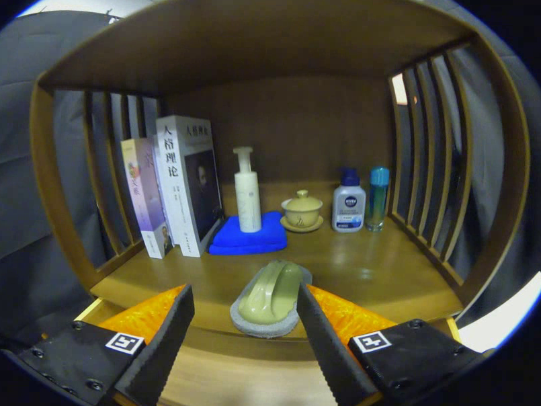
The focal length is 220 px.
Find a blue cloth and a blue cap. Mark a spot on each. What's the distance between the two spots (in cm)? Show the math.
Blue cloth: at (233, 242), depth ~ 36.8 cm
Blue cap: at (380, 175), depth ~ 34.9 cm
Difference in the image plane ~ 29.7 cm
Depth difference = 36.8 - 34.9 = 1.9 cm
Distance = sqrt(difference in the image plane**2 + depth difference**2) = sqrt(29.7**2 + 1.9**2) = 29.8 cm
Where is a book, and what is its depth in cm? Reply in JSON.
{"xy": [188, 167], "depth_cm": 34.1}
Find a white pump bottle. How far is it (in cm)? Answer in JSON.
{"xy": [245, 177], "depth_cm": 39.4}
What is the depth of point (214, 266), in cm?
33.5
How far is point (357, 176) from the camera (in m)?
0.372
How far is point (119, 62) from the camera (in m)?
0.202
